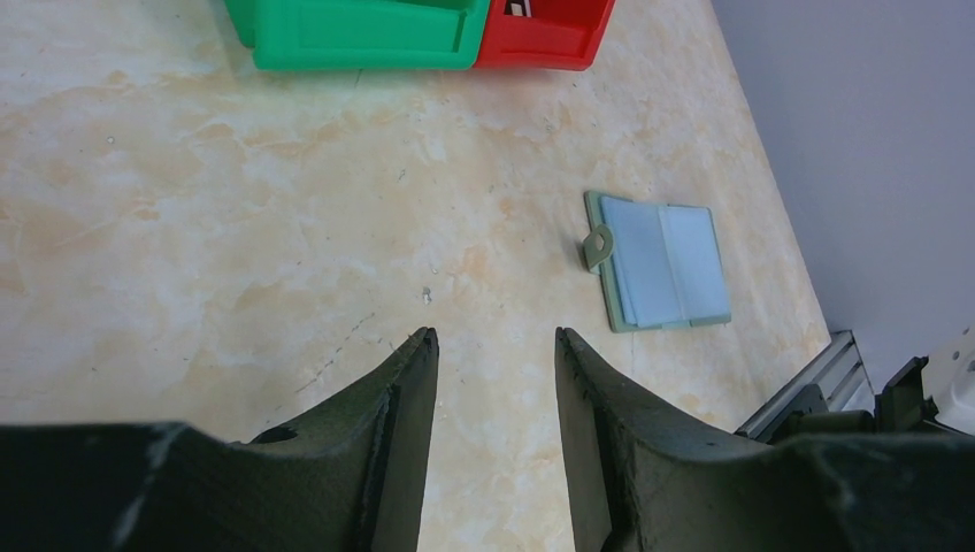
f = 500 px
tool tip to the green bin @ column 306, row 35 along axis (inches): 4.8
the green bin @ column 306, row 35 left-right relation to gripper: left
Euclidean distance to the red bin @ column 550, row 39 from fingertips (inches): 9.4
